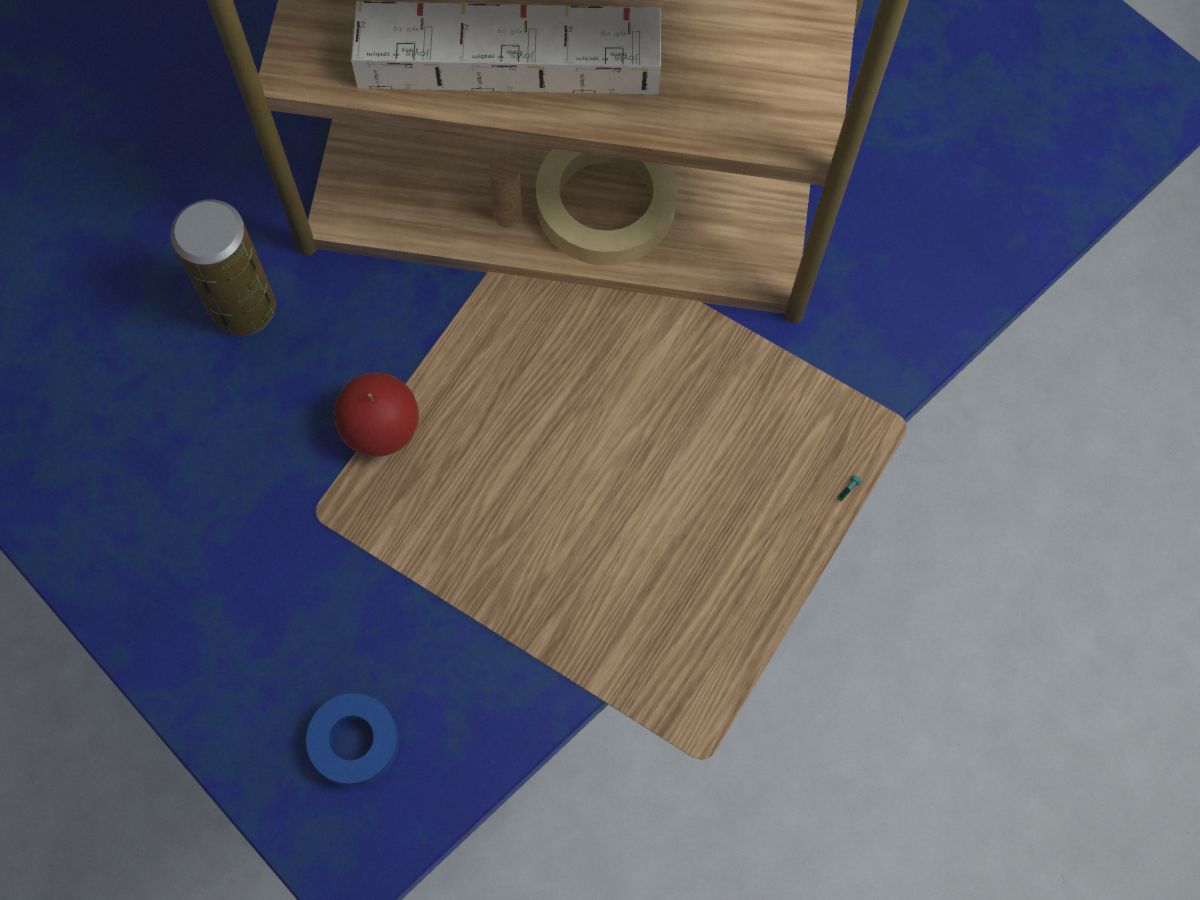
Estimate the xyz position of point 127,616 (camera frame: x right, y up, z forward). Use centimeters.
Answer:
(-35.4, -12.5, 113.3)

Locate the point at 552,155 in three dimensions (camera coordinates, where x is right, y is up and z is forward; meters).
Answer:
(-0.039, 0.239, 1.228)

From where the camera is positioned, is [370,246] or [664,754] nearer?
[370,246]

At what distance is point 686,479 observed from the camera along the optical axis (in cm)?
117.5

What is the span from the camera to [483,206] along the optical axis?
123.8 centimetres

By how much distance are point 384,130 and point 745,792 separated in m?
0.92

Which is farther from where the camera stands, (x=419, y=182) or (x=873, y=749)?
(x=873, y=749)

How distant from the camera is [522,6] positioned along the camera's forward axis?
1020mm

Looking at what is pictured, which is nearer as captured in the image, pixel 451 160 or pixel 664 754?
pixel 451 160

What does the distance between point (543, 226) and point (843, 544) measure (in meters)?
0.81

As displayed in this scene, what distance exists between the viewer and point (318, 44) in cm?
104.7

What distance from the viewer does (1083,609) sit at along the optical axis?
1864 mm

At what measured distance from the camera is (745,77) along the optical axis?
1043 mm

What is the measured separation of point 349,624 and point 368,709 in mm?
73

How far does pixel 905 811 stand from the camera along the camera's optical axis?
177.7cm

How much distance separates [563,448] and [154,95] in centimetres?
47.4

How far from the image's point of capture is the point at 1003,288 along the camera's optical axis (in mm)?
1239
